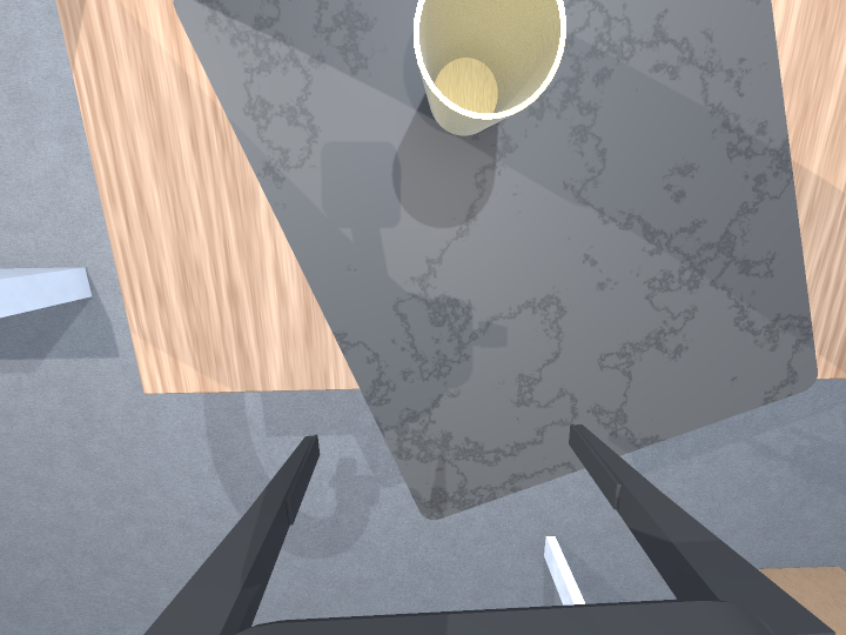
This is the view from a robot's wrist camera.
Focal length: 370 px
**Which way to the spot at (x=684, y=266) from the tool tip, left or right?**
Right

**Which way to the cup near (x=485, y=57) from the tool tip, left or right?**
Right

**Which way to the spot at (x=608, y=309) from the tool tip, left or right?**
Right

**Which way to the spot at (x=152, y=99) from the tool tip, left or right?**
Left

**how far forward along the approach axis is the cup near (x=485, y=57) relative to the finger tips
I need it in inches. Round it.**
About 8 in

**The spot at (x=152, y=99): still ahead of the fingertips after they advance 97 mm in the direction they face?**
Yes

